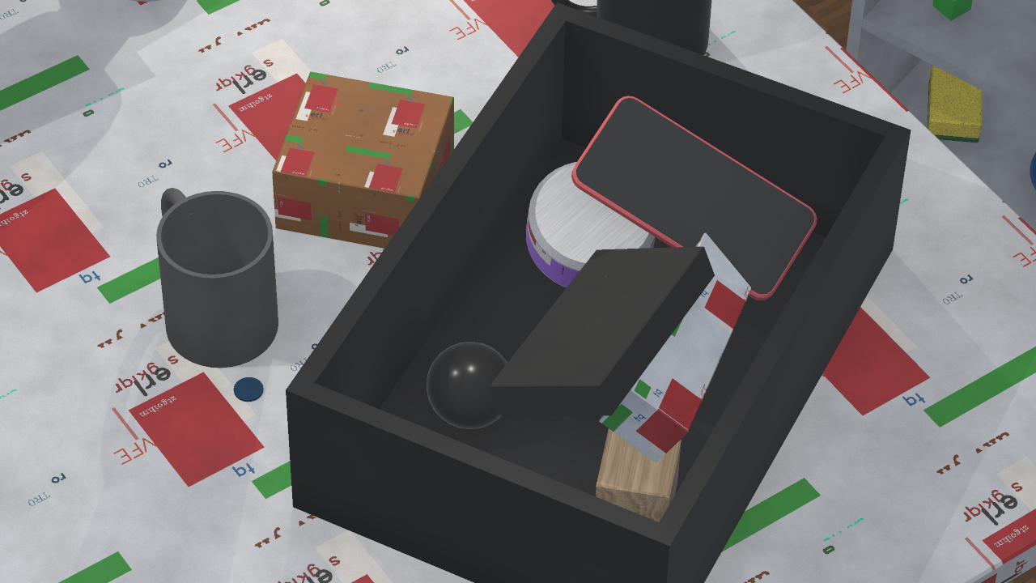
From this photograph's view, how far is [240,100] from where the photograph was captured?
7.757 ft

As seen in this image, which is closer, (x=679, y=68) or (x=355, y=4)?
(x=679, y=68)

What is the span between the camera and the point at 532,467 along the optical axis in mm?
2151

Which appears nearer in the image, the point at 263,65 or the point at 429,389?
the point at 429,389

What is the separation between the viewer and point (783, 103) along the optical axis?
2.209 metres

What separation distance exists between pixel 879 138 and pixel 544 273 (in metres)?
0.239

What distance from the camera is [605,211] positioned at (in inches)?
85.44

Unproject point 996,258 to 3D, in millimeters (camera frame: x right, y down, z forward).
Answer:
(328, -22, 2277)

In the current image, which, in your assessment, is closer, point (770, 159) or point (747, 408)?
point (747, 408)

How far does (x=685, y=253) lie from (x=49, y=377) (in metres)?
0.435

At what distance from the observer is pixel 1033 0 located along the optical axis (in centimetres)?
344.8

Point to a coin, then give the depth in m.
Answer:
[248,389], 2.191 m

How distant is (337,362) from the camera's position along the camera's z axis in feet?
6.794

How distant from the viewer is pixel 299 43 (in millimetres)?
2402

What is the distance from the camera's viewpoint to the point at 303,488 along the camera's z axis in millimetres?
2110

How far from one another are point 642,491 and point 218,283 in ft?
1.005

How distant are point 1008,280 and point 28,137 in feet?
2.264

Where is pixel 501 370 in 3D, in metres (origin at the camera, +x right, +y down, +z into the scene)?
(-0.011, 0.051, 2.141)

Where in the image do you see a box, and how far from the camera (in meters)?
(602, 332), 2.050 meters
